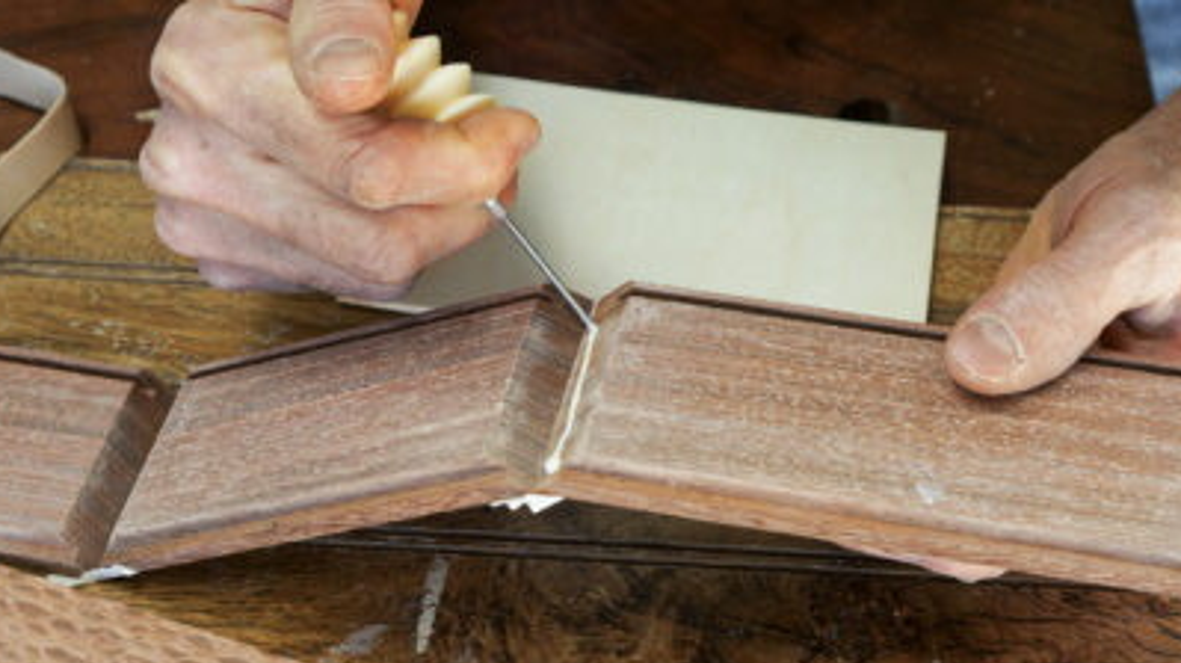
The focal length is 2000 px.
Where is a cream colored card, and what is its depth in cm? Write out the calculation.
Location: (711, 205)
Opposite edges: (427, 270), (930, 211)
Size in the image = sqrt((930 - 427)**2 + (270 - 211)**2) = 506 px
Actual size ~ 13.3 cm
Depth = focal length * actual size / size in the image = 2000 * 13.3 / 506 = 52.6 cm
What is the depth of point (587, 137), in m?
0.54
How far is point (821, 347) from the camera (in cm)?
42.7
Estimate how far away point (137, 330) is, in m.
0.50
